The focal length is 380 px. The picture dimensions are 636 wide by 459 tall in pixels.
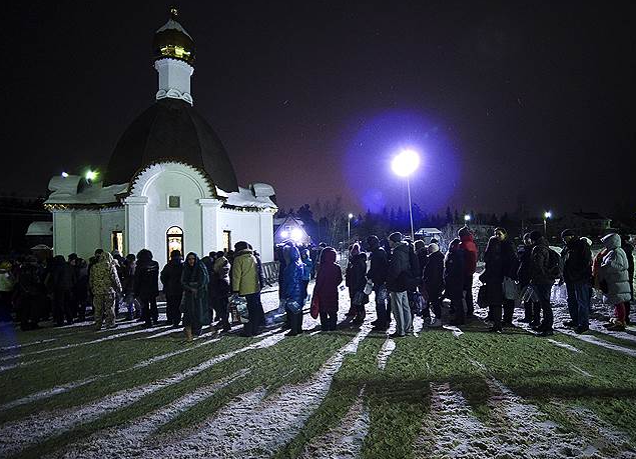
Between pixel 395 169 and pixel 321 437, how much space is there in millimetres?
13134

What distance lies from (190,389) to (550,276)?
23.7ft

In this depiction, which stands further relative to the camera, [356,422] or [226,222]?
[226,222]

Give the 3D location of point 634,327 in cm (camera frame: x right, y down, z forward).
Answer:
(698, 217, 807)

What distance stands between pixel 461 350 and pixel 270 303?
7.92 metres

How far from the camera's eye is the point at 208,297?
9170 mm

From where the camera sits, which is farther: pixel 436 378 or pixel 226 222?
pixel 226 222

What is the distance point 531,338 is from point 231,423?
6.29 metres

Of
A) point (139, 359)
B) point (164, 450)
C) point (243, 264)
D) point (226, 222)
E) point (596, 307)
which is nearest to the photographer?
point (164, 450)

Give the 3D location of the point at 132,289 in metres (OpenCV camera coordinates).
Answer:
(-5.47, 1.80, 11.51)

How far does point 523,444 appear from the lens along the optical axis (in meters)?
3.54

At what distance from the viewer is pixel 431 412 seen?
4.31m

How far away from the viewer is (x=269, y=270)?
20702 millimetres

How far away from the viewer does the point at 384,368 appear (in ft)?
19.5

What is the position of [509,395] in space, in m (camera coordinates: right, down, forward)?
(2.43, 2.11, 4.69)

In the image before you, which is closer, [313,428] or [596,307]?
[313,428]

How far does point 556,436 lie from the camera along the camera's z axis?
3641 millimetres

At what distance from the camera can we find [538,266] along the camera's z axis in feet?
26.0

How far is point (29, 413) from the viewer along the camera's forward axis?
4.78m

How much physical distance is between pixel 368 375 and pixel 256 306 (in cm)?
395

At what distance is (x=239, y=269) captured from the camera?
28.2 feet

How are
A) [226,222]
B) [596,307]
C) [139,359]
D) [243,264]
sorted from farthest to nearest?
[226,222] > [596,307] > [243,264] > [139,359]

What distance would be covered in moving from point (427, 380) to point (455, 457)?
6.50 ft
